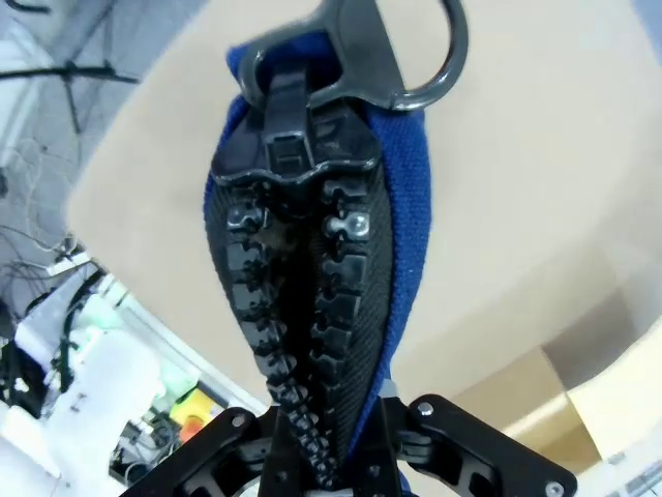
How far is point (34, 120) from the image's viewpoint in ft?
3.618

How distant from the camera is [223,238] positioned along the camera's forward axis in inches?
2.91

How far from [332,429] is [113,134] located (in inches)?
13.63

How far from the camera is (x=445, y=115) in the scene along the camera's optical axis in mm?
287

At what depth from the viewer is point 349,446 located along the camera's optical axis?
0.082 m

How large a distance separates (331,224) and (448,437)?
0.065 metres

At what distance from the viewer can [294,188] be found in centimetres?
7.3

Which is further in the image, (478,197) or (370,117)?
(478,197)

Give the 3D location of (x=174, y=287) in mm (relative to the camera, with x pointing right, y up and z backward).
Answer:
(-169, -35, -374)

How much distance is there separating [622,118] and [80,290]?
0.836m

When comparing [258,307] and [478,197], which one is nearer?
[258,307]

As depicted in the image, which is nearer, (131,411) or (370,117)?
(370,117)

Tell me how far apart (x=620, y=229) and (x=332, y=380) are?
400mm

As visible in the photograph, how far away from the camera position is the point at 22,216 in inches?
50.22

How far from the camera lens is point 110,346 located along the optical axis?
0.535m

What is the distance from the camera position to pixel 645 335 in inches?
11.28

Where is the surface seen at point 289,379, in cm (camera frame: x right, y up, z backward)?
(-0.9, -2.7, -7.6)

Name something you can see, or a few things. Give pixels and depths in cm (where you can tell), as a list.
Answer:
- dark metal pull ring (388,53)
- pouch (410,207): 8.1 cm
- black chunky zip (301,310): 7.9 cm
